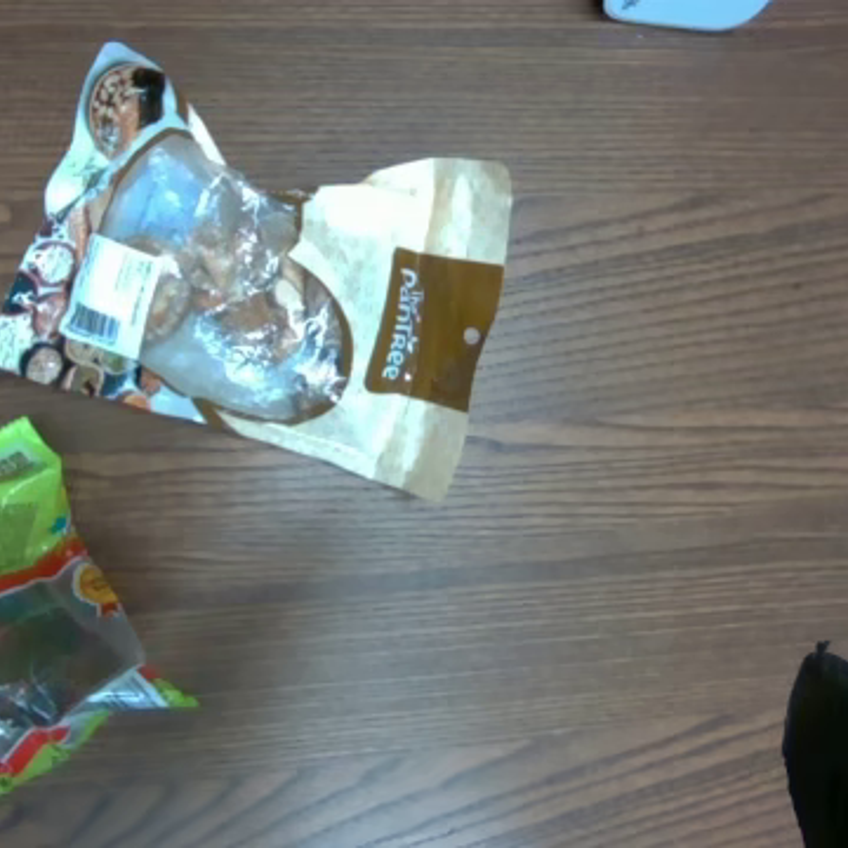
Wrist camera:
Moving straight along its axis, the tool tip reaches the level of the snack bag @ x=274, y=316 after 10.6 inches.
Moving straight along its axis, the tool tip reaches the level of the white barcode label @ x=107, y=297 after 10.2 inches.
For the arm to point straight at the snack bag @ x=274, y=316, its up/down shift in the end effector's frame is 1.5 inches down.
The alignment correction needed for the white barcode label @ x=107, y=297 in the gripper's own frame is 4.7 inches left and 1.0 inches down.
